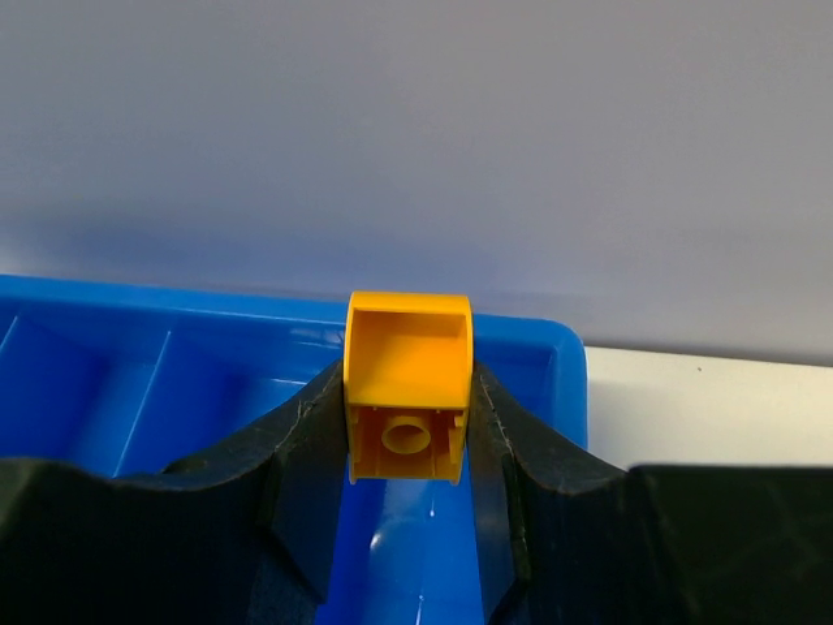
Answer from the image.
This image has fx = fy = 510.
How far is the fingertip position from the yellow-orange lego?
Answer:
1.3 centimeters
